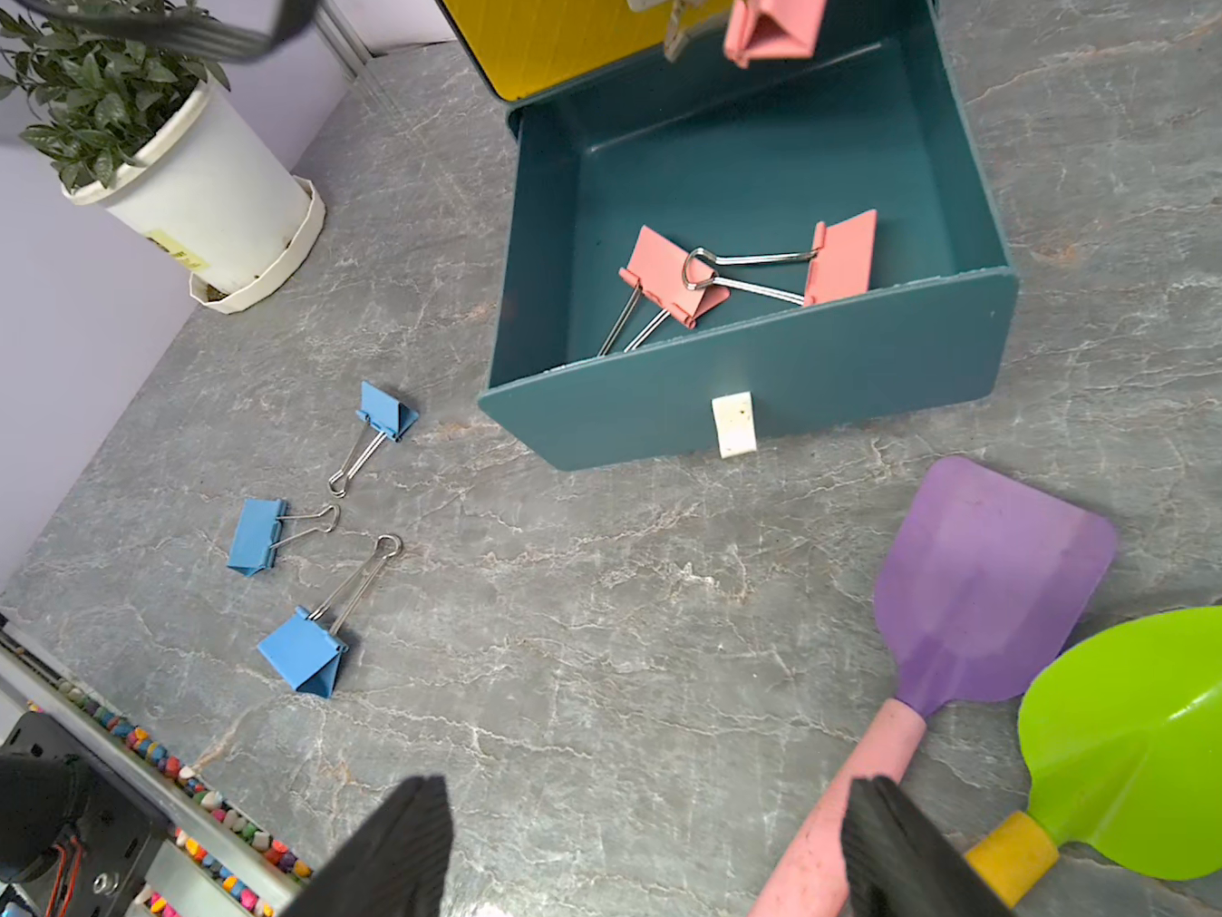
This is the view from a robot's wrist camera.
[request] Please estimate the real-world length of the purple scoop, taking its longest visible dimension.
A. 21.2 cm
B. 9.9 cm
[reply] B
